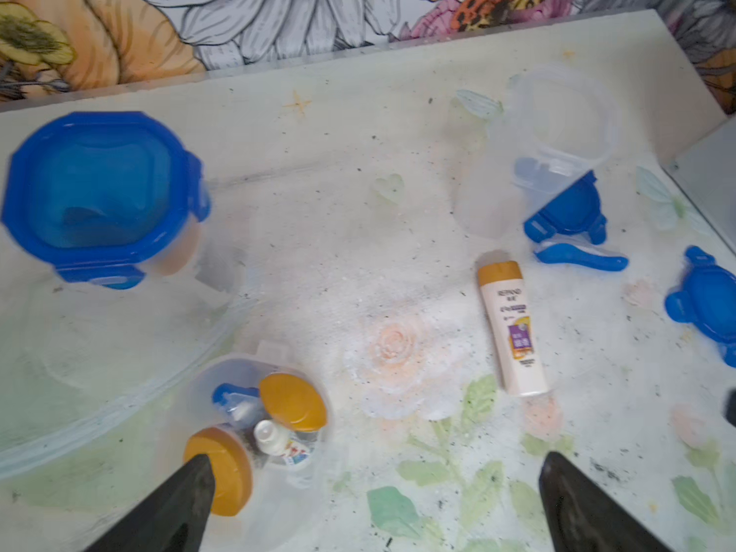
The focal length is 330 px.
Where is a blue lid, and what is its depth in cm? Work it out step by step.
Position in the image: (103, 196)
Endpoints: (38, 129), (157, 252)
Apparent span = √((157 − 38)² + (252 − 129)²) = 171 px
Real span ≈ 8.5 cm
Depth = focal length × real span / apparent span = 330 × 8.5 / 171 = 16.4 cm
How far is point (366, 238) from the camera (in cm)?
33.9
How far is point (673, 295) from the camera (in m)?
0.370
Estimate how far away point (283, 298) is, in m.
0.309
